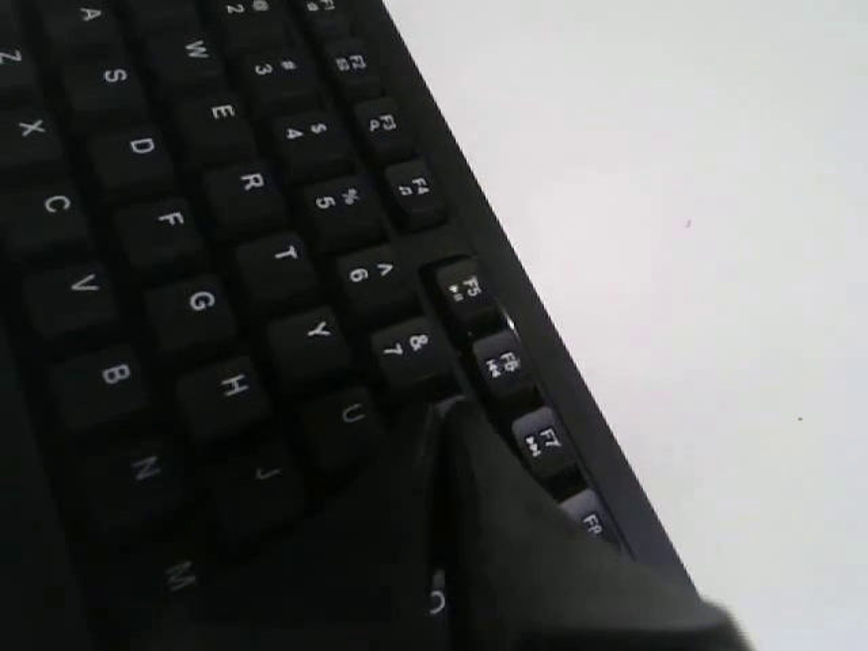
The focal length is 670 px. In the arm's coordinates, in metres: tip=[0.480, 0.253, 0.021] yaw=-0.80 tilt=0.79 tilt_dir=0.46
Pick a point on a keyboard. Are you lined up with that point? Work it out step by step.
Keyboard: at (258, 258)
Going straight down, the gripper lands at: (419, 493)
Error right in the picture ~ -0.035 m
Error up in the picture ~ 0.047 m
Picture right, in the arm's axes = (cos(yaw), sin(yaw)) = (cos(-0.80), sin(-0.80)) = (0.697, -0.717)
Picture up, in the arm's axes = (-sin(yaw), cos(yaw)) = (0.717, 0.697)
Move = error right * picture right + error up * picture up = -0.035 * (0.697, -0.717) + 0.047 * (0.717, 0.697) = (0.009, 0.058) m
Goal = tip + move = (0.480, 0.253) + (0.009, 0.058) = (0.489, 0.311) m
Length of the move = sqrt(0.009**2 + 0.058**2) = 0.059 m
Lined up (within 0.02 m)? 0.059 >= 0.02, so no
